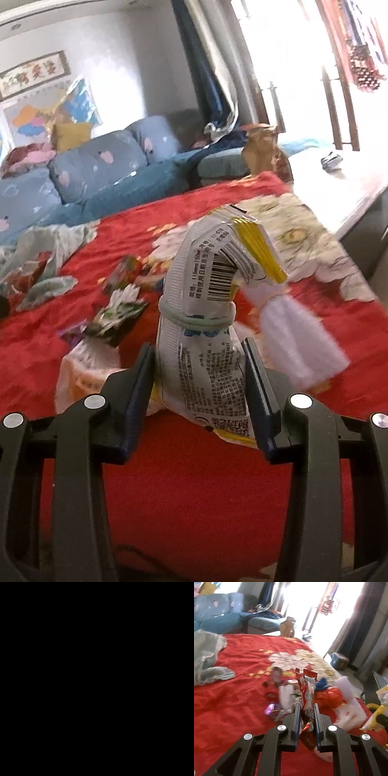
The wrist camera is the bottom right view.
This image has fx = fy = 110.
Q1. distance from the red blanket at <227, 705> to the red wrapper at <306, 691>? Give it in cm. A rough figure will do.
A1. 20 cm.

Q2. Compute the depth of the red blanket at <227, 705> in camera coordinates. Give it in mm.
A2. 222 mm.

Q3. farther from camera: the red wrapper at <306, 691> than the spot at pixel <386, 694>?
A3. No.

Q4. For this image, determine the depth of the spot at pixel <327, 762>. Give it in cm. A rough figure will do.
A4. 16 cm.

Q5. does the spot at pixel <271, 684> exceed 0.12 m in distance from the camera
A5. Yes.

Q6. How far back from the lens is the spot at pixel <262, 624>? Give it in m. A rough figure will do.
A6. 1.70 m.

